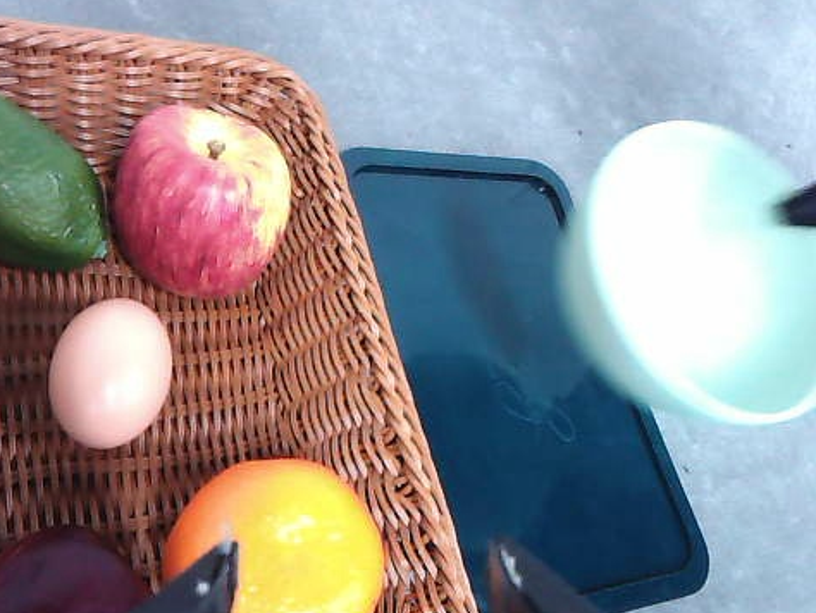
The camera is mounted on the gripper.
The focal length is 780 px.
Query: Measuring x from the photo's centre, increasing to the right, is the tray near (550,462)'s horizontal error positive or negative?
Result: Positive
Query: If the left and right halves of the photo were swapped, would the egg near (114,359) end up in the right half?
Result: Yes
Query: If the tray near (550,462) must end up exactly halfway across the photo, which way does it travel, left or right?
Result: Left
